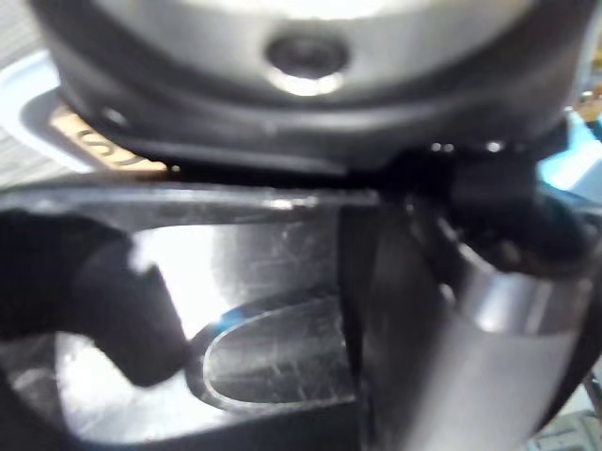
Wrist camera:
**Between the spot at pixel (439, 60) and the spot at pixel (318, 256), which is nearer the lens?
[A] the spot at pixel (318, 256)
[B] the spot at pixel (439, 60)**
[B] the spot at pixel (439, 60)

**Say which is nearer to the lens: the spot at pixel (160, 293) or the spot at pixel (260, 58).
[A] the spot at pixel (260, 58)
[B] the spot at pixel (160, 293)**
[A] the spot at pixel (260, 58)

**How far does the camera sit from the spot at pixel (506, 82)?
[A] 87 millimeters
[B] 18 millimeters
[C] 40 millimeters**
[C] 40 millimeters

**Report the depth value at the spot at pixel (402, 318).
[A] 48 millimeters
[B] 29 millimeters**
[A] 48 millimeters

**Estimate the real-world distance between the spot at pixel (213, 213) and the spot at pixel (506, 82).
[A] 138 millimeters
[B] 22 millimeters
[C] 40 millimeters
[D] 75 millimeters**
[D] 75 millimeters

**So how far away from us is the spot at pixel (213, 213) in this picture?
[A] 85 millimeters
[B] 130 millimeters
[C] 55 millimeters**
[A] 85 millimeters

